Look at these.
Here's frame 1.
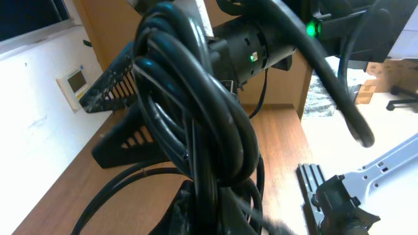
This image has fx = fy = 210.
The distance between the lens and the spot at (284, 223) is 19.4 in.
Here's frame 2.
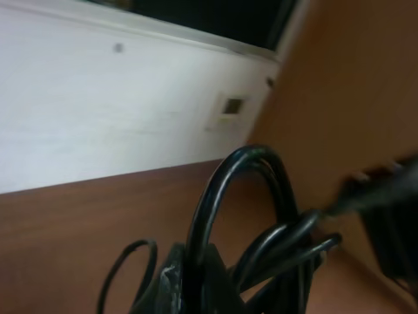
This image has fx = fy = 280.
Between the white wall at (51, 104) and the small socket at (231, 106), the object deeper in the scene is the small socket.
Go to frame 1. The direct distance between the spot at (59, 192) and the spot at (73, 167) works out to 3.9 in.
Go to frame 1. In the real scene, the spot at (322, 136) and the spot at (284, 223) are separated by 68.1 in, point to point.
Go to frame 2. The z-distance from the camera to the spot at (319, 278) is 27.8 in.
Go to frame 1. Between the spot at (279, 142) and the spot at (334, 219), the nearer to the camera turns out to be the spot at (334, 219).
